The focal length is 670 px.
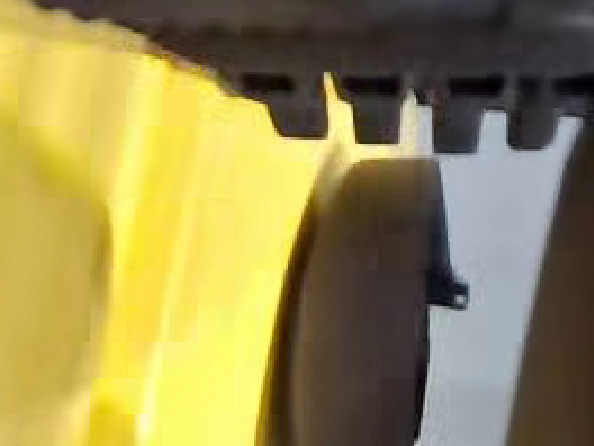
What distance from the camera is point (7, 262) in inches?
4.00

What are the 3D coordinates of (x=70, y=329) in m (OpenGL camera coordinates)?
(-0.031, -0.015, -0.101)

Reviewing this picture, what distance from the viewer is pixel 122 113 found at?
10.5 cm

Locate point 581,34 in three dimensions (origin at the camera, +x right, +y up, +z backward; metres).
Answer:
(0.027, 0.018, -0.060)

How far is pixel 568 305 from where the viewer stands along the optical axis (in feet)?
0.189

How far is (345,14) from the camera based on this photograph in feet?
0.197

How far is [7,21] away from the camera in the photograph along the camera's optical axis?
0.104m

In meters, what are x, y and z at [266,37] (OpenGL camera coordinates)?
(-0.003, 0.019, -0.069)

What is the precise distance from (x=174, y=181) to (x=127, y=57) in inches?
0.78

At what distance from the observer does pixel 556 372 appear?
0.059m

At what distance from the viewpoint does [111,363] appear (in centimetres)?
10.3

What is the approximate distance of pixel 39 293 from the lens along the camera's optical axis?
0.332ft

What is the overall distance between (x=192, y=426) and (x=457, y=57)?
82 millimetres

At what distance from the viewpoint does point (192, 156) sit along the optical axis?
0.112 m
